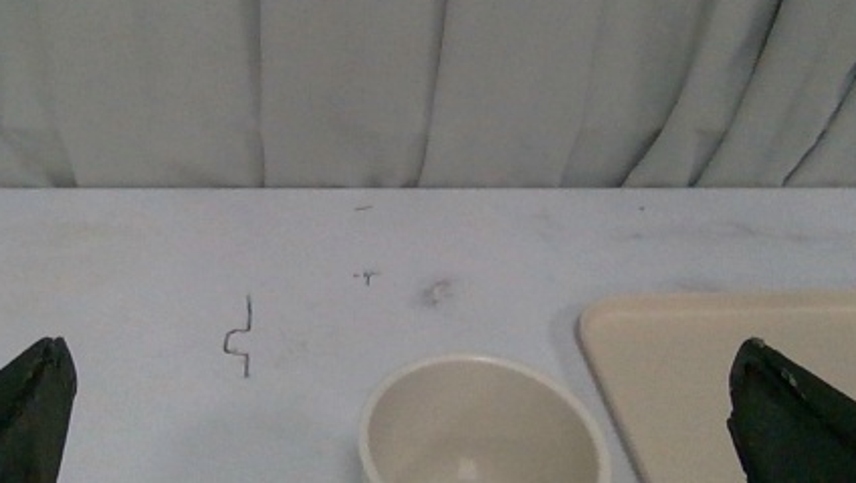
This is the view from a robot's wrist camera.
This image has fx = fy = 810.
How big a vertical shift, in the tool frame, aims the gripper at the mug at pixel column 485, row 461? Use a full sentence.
In the wrist camera image, the vertical offset of the mug at pixel column 485, row 461 from the gripper's pointing line is 9.4 inches down.
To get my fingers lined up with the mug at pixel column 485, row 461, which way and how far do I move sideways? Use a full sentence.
Compared with the fingertips, the mug at pixel column 485, row 461 sits off to the side by 2.9 inches to the right.
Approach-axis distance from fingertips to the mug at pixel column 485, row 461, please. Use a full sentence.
The forward offset of the mug at pixel column 485, row 461 from the gripper's fingertips along the tool axis is 7.3 inches.
